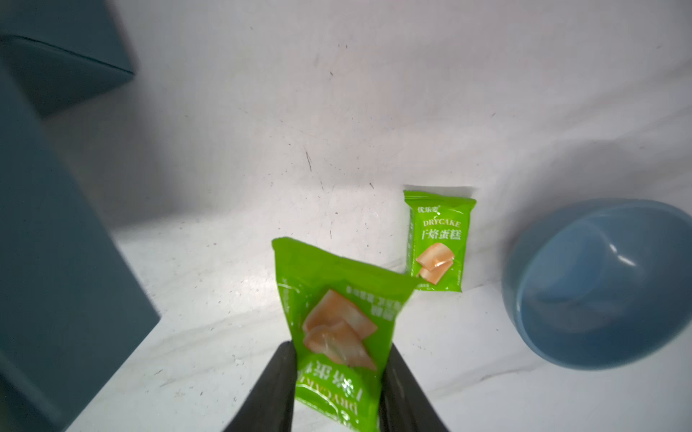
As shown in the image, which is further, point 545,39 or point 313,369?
point 545,39

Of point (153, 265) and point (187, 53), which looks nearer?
point (187, 53)

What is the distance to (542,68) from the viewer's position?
0.173 metres

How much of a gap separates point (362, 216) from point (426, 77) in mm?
108

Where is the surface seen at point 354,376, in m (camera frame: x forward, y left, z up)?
(0.083, -0.005, -0.051)

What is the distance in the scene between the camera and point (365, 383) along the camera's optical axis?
0.081m

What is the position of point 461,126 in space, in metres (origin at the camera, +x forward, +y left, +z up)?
(0.184, -0.093, 0.064)

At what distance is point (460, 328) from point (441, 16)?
23.7 cm

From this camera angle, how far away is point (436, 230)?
7.46 inches

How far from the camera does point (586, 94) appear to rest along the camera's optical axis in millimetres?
176

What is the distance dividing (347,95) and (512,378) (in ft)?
0.947

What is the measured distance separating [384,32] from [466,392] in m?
0.308

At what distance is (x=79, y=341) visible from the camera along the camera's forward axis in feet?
0.380

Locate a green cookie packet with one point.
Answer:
(337, 324)

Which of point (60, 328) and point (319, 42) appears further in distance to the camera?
point (319, 42)

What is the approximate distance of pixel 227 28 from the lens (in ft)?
0.571

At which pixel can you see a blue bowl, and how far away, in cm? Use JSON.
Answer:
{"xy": [599, 285], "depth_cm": 19.6}

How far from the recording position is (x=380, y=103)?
182mm

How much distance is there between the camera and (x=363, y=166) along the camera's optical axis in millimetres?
193
